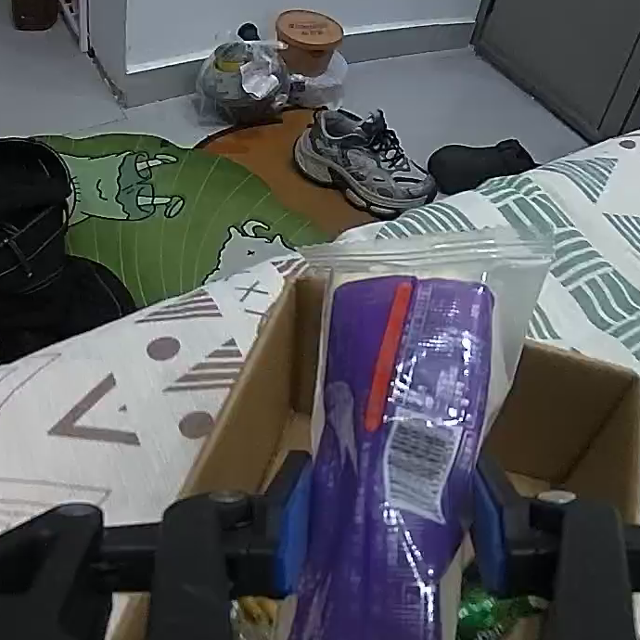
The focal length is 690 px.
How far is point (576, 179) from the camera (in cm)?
54.5
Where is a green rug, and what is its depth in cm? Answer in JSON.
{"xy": [172, 216], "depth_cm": 108.9}
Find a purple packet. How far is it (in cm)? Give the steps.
Position in the image: (403, 388)
Endpoints: (314, 457), (471, 476)
Span in the image = √((471 - 314)² + (476 - 457)²) = 158 px
Physical span ≈ 3.1 cm
Depth = focal length × physical span / span in the image = 690 × 3.1 / 158 = 13.5 cm
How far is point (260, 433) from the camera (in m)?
0.295
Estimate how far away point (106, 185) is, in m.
1.114
